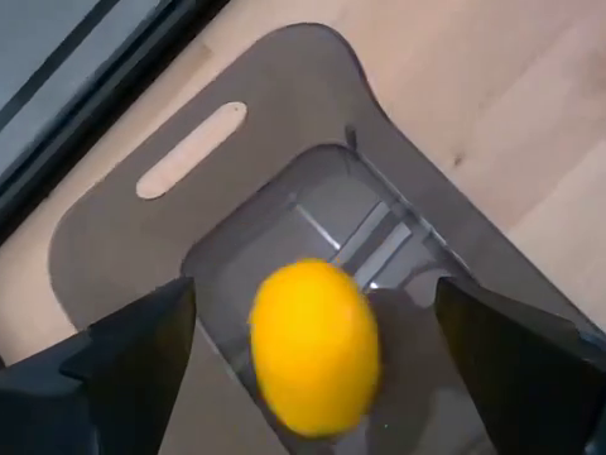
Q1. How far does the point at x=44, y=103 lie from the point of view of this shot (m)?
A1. 1.374 metres

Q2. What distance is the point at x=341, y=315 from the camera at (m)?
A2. 0.145 metres

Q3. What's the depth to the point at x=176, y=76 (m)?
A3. 0.245 metres

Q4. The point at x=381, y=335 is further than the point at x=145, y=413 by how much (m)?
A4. 0.120 metres

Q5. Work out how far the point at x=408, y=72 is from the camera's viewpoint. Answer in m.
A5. 0.218 metres

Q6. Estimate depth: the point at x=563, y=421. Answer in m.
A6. 0.068 metres

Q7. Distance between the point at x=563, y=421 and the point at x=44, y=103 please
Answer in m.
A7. 1.678 metres

